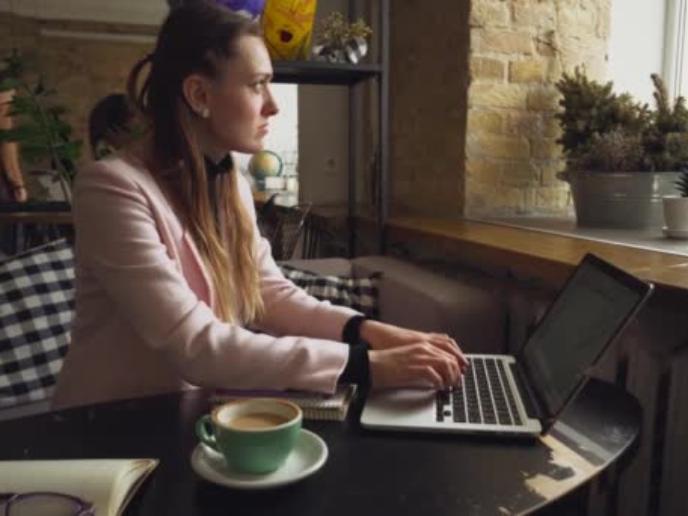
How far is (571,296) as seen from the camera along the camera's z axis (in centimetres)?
94

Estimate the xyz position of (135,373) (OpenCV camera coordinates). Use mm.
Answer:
(-364, 201, 1056)

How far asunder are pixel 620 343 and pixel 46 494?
3.64 feet

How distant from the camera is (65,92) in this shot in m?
6.67

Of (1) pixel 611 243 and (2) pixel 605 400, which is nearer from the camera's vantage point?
(2) pixel 605 400

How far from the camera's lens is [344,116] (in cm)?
305

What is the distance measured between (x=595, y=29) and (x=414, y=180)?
849 mm

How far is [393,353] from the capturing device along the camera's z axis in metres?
0.88

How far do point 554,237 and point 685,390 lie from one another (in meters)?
0.56

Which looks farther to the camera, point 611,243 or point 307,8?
point 307,8

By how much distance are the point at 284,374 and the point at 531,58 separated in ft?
5.43

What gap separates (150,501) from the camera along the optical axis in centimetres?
59

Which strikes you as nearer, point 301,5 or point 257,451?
point 257,451

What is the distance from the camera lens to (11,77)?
1988 millimetres

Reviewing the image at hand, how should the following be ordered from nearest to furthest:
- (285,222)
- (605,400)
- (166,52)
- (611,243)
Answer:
(605,400) < (166,52) < (611,243) < (285,222)

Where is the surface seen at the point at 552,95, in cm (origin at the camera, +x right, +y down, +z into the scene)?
(73, -57, 211)

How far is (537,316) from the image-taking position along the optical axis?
4.77 feet

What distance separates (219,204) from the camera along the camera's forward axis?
3.88 ft

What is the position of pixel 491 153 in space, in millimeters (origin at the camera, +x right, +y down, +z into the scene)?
(508, -362, 2078)

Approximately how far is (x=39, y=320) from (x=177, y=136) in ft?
2.24

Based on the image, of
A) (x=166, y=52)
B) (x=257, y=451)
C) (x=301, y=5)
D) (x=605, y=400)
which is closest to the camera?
(x=257, y=451)

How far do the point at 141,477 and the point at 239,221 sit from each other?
689 millimetres

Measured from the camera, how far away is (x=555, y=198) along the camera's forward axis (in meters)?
2.22
